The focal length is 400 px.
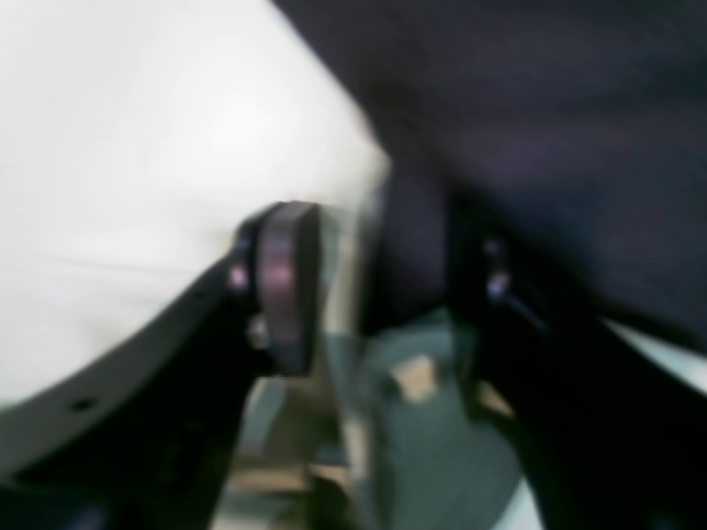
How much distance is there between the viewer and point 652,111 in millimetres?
95

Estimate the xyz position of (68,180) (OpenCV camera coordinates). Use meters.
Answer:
(-0.101, -0.030, 0.149)

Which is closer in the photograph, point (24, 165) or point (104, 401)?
point (104, 401)

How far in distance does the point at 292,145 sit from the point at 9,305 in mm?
141

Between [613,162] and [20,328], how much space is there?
22.3 cm

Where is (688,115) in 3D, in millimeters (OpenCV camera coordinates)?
(82, -36, 93)

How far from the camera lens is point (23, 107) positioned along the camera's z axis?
14.6 centimetres

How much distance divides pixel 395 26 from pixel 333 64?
0.77 inches

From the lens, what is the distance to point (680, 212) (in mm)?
98

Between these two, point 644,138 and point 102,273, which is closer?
point 644,138

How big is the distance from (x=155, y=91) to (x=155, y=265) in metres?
0.056

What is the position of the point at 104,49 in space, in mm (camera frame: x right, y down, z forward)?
(-78, -68, 132)

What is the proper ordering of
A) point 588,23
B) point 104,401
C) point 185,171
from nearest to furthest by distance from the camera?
point 104,401
point 588,23
point 185,171

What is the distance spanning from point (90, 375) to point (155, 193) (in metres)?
0.092

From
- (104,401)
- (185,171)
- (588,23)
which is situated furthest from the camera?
(185,171)

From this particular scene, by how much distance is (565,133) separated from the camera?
0.102 metres

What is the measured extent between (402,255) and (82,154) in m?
0.116

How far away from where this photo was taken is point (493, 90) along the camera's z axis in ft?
0.342

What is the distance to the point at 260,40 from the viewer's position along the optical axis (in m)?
0.118

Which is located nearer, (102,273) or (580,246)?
(580,246)

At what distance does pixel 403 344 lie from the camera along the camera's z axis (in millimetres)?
114

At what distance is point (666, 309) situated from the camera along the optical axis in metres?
0.105

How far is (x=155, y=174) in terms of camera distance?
5.49 inches
